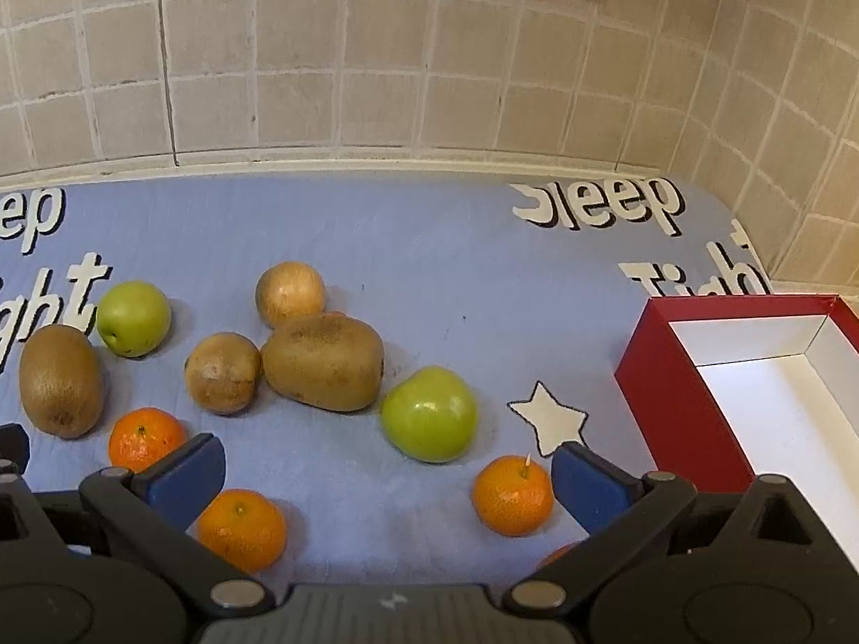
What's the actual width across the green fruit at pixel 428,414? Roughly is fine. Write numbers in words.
Forty-seven millimetres
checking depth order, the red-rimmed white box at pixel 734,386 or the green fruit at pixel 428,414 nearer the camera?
The green fruit
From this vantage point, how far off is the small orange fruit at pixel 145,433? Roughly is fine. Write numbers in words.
Two hundred twenty-six millimetres
